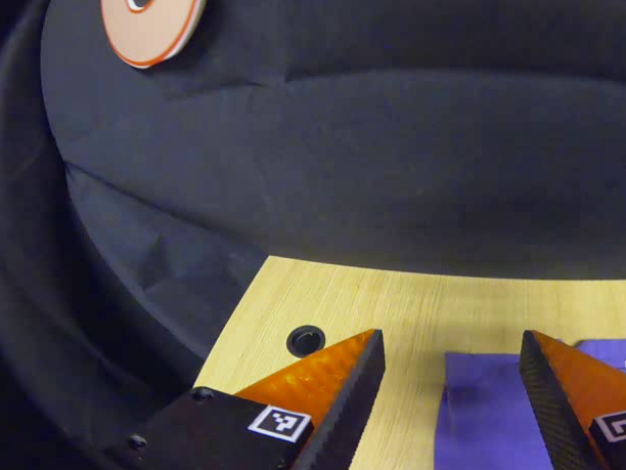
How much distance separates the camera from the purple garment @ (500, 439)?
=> 23.5 centimetres.
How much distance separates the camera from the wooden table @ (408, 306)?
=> 42.1 centimetres.
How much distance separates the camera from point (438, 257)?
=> 36.9 centimetres.
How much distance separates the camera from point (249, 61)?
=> 23.2 centimetres.
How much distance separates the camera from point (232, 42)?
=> 22.2 centimetres.
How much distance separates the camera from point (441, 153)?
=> 22.1 centimetres.
